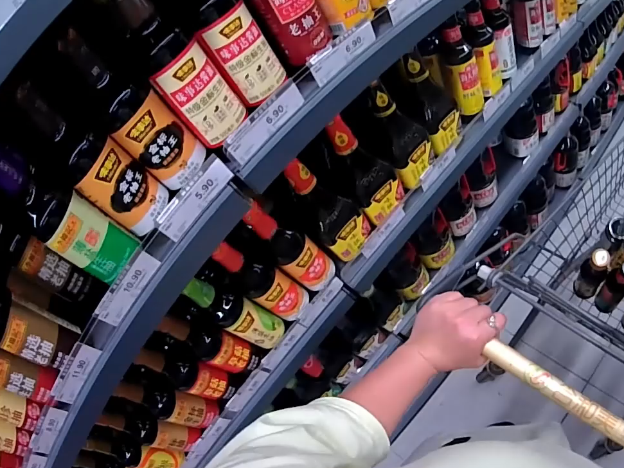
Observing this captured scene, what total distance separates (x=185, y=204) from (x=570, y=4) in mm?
980

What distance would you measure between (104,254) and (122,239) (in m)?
0.03

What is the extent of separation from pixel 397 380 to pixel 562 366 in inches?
40.14

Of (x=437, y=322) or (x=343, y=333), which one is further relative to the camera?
(x=343, y=333)

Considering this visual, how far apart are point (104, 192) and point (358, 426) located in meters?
0.35

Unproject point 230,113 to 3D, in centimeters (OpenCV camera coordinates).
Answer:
(-9.5, -12.9, 41.5)

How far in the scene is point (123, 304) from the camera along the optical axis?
420mm

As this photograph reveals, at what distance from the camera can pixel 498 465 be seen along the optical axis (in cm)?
20.0

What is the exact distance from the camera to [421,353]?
0.44 metres

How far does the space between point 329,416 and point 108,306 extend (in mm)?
274

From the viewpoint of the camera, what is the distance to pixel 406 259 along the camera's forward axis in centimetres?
86.8

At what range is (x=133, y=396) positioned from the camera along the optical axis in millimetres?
549

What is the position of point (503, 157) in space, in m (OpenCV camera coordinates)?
(0.539, -0.225, 1.019)

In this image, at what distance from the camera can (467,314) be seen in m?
0.41

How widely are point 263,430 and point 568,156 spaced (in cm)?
134.6

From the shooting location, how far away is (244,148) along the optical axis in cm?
43.3

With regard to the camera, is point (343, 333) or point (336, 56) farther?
point (343, 333)

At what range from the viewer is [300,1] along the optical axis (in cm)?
38.4

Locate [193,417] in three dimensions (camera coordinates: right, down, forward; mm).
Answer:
(-226, 309, 617)

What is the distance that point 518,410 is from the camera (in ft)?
3.65
